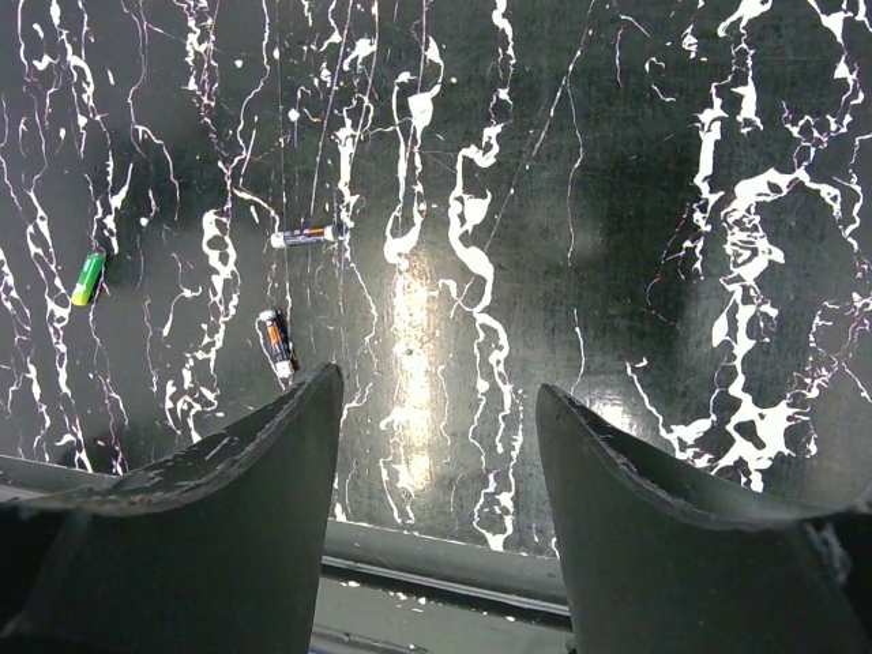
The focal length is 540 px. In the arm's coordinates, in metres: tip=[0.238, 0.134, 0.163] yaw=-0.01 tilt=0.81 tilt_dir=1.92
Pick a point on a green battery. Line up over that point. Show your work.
Green battery: at (89, 277)
Spot straight below the gripper: (534, 334)
Offset right in the picture ≈ -0.313 m
Offset up in the picture ≈ 0.031 m
Picture right, in the arm's axes = (cos(yaw), sin(yaw)) = (cos(-0.01), sin(-0.01)) = (1.000, -0.010)
Picture up, in the arm's axes = (-sin(yaw), cos(yaw)) = (0.010, 1.000)
Move = offset right · picture right + offset up · picture up = -0.313 · (1.000, -0.010) + 0.031 · (0.010, 1.000) = (-0.313, 0.034) m
Target = tip + move = (0.238, 0.134) + (-0.313, 0.034) = (-0.075, 0.168) m
Length of the move = √((-0.313)² + 0.034²) = 0.315 m
Already lined up (within 0.02 m)? 0.315 ≥ 0.02, so no
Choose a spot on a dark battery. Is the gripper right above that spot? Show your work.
Dark battery: at (277, 342)
Spot straight below the gripper: (534, 334)
Offset right in the picture ≈ -0.160 m
Offset up in the picture ≈ -0.011 m
Picture right, in the arm's axes = (cos(yaw), sin(yaw)) = (cos(-0.01), sin(-0.01)) = (1.000, -0.010)
Picture up, in the arm's axes = (-sin(yaw), cos(yaw)) = (0.010, 1.000)
Move = offset right · picture right + offset up · picture up = -0.160 · (1.000, -0.010) + (-0.011) · (0.010, 1.000) = (-0.160, -0.009) m
Target = tip + move = (0.238, 0.134) + (-0.160, -0.009) = (0.078, 0.125) m
Length of the move = √((-0.160)² + (-0.009)²) = 0.160 m
Lined up (within 0.02 m)? 0.160 ≥ 0.02, so no
